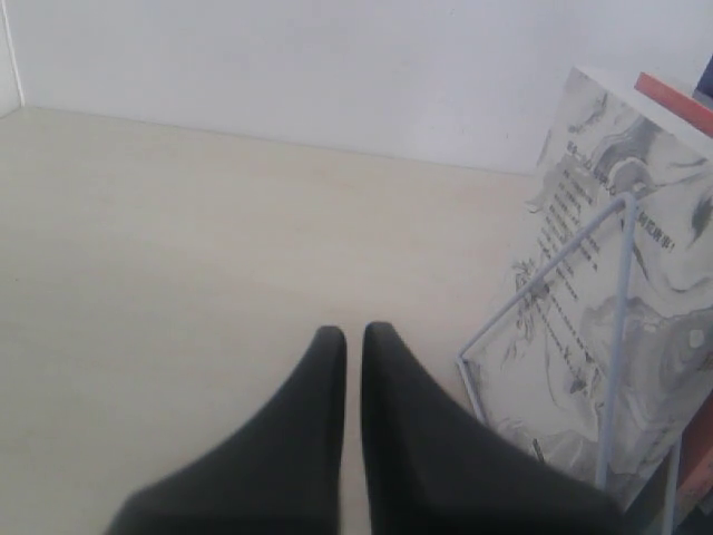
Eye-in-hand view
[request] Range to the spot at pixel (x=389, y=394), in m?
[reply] Roughly 0.087 meters
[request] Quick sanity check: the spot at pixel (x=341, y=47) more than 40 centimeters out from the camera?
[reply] Yes
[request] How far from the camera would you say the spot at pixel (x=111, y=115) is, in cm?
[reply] Roughly 69.8 centimeters
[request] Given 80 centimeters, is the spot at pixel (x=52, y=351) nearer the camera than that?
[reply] Yes
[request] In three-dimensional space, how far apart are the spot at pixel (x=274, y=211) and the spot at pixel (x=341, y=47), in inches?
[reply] Roughly 8.5 inches
